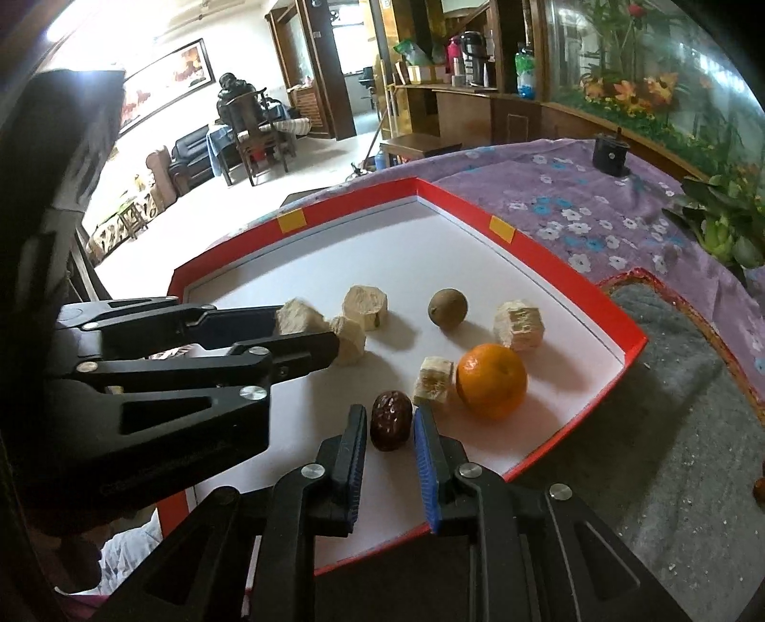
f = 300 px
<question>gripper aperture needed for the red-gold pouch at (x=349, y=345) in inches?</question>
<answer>I can't see the red-gold pouch here.</answer>
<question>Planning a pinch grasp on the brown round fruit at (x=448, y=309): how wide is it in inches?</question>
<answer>Looks like 0.9 in.</answer>
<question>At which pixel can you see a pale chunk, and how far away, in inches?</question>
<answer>(x=433, y=383), 4.9 in</answer>
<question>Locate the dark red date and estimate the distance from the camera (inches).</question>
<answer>(x=391, y=420), 4.8 in</answer>
